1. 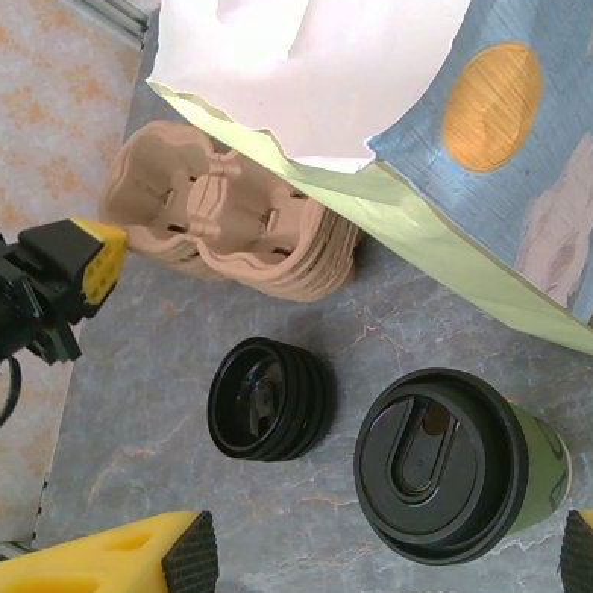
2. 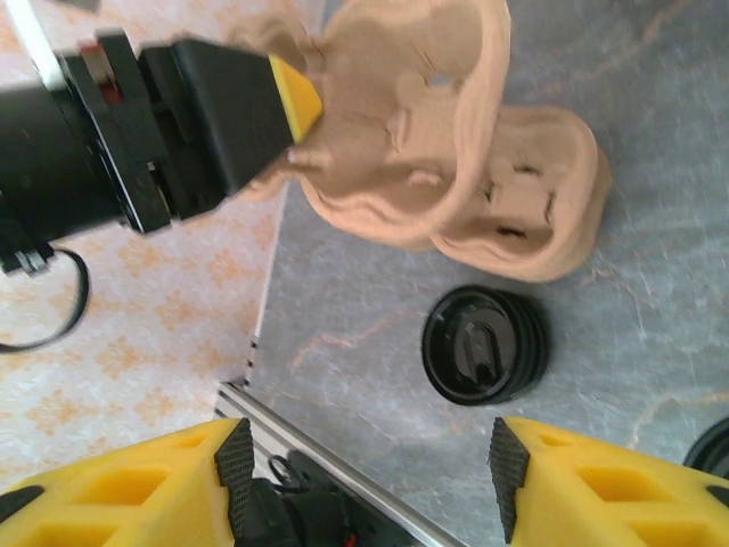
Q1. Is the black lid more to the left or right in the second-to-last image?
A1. Right

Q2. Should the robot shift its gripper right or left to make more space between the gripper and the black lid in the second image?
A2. Left

